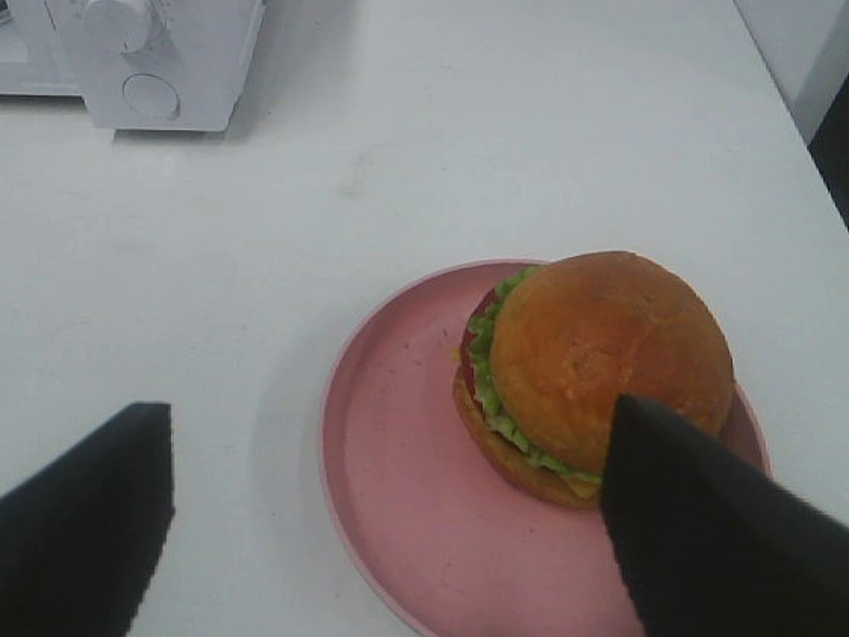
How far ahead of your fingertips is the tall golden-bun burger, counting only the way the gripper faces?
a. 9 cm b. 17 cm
b.
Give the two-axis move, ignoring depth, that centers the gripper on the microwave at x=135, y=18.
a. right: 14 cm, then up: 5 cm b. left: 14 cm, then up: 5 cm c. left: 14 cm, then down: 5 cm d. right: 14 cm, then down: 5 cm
b.
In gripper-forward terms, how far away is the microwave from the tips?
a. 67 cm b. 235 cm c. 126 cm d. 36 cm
d.
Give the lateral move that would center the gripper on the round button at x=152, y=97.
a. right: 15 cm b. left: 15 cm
b.
